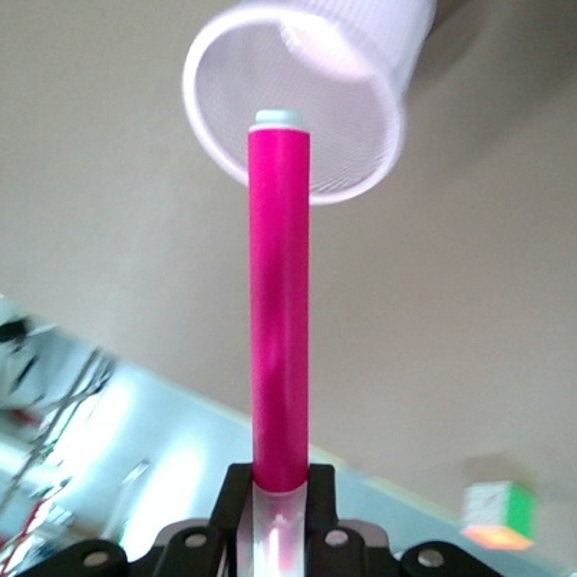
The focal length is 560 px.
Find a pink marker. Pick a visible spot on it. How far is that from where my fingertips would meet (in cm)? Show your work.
Where the fingertips would meet: pixel (279, 496), depth ≈ 16.4 cm
Pink marker: pixel (279, 144), depth ≈ 12.6 cm
Ahead = object depth - fingertip depth = 12.6 - 16.4 = -3.8 cm
Right of the fingertips ≈ 0.2 cm
Down from the fingertips ≈ -9.4 cm
Total distance = √(ahead² + right² + down²) = √((-3.8)² + 0.2² + (-9.4)²) = 10.1 cm
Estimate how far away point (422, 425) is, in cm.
63.1
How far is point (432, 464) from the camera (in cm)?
72.4
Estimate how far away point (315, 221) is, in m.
0.40
